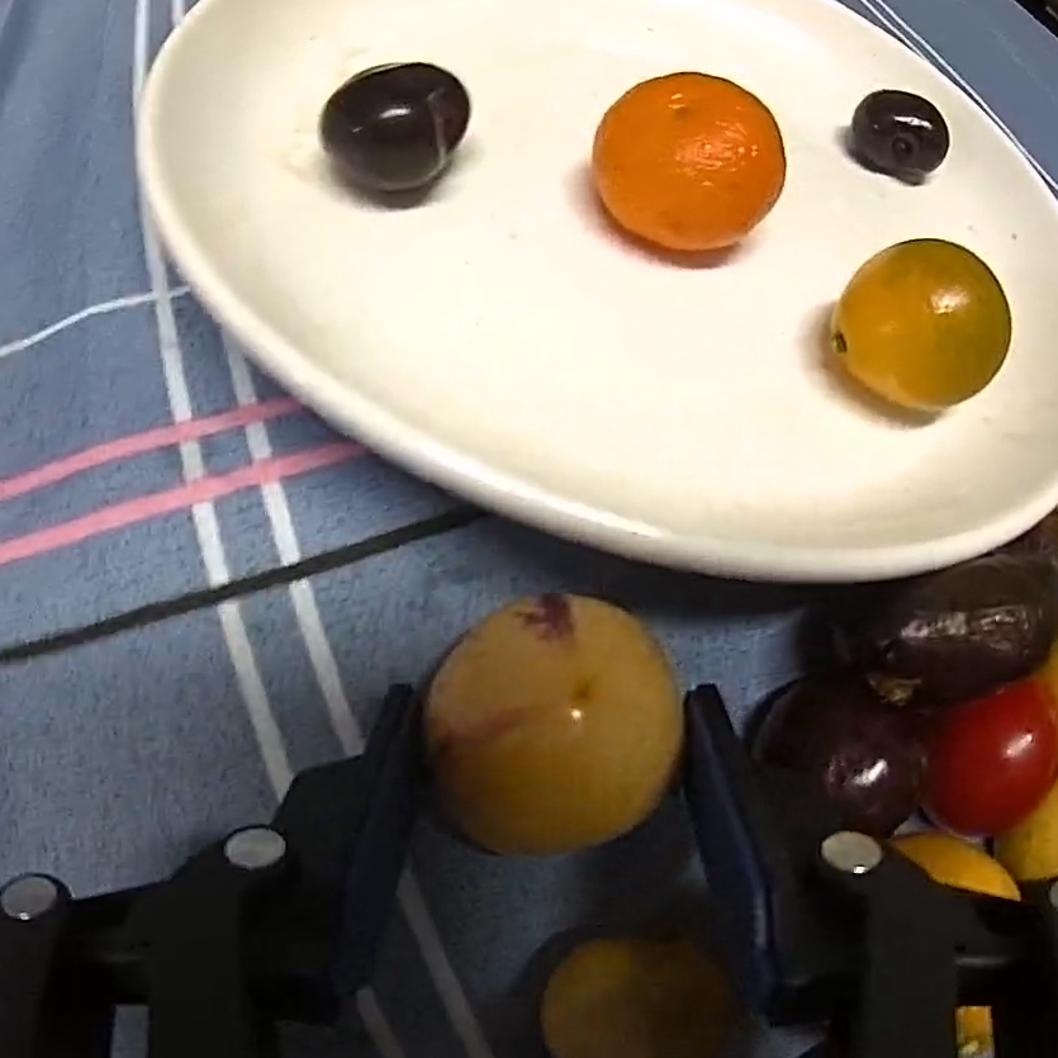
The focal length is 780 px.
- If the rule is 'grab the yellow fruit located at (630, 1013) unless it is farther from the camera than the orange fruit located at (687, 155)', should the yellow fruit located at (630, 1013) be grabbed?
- yes
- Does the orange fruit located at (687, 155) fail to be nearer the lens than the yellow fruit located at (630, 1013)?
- yes
